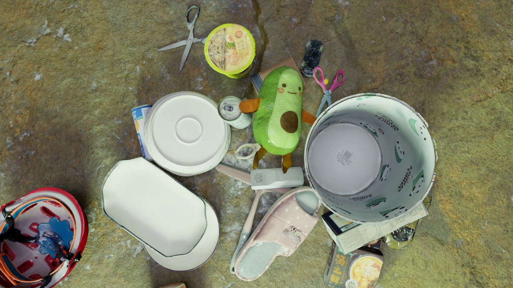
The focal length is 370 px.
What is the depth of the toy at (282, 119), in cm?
80.7
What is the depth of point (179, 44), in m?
0.907
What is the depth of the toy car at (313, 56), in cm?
88.3
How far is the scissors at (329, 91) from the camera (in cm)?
87.8
